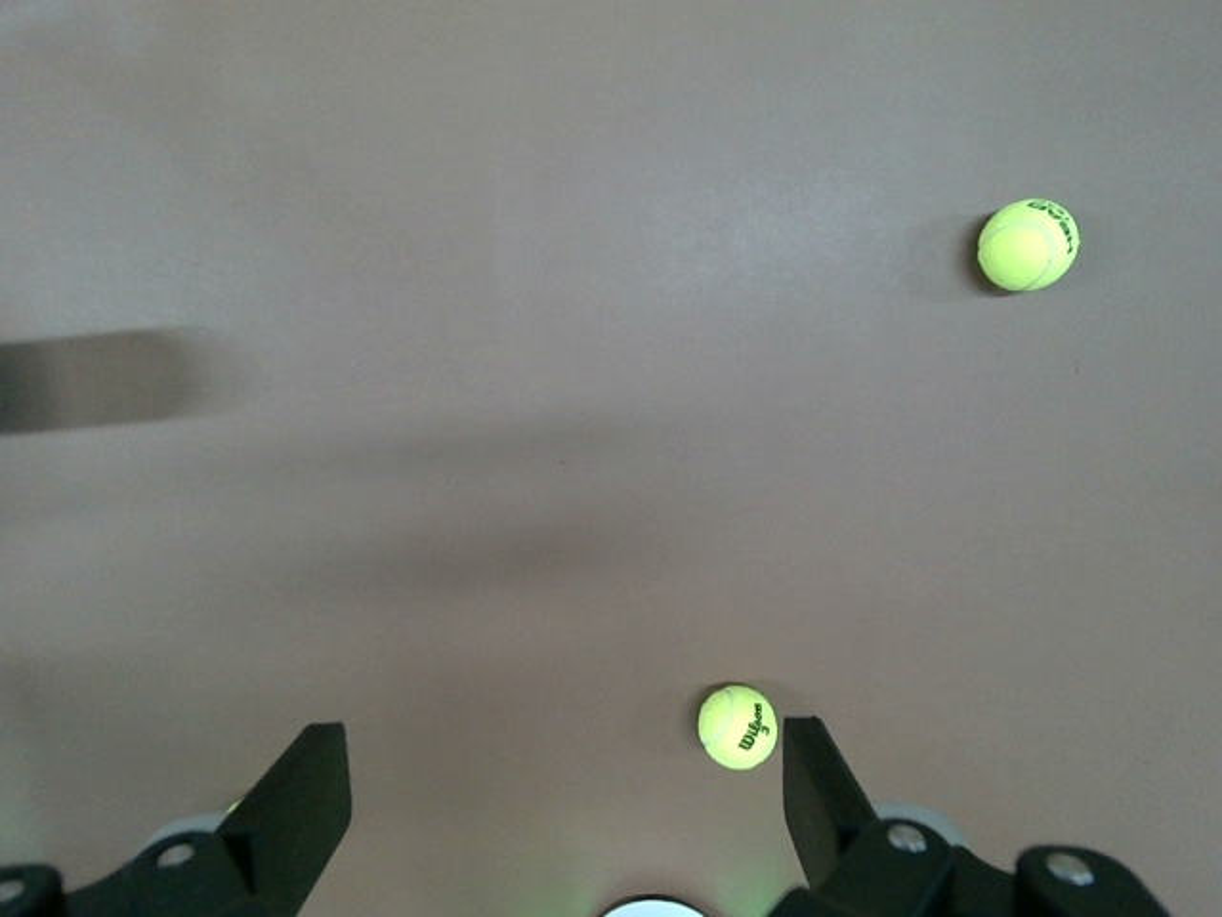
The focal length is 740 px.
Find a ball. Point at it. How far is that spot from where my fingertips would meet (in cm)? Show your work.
Where the fingertips would meet: pixel (566, 730), depth ≈ 16.4 cm
Ball: pixel (1028, 239), depth ≈ 53.0 cm
Forward = object depth − fingertip depth = 53.0 − 16.4 = 36.6 cm
Right of the fingertips ≈ 30.9 cm
Down from the fingertips ≈ -22.0 cm
Total distance = √(forward² + right² + down²) = √(36.6² + 30.9² + (-22.0)²) = 52.7 cm
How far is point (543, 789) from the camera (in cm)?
69.9
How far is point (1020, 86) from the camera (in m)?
0.557
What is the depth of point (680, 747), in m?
0.683
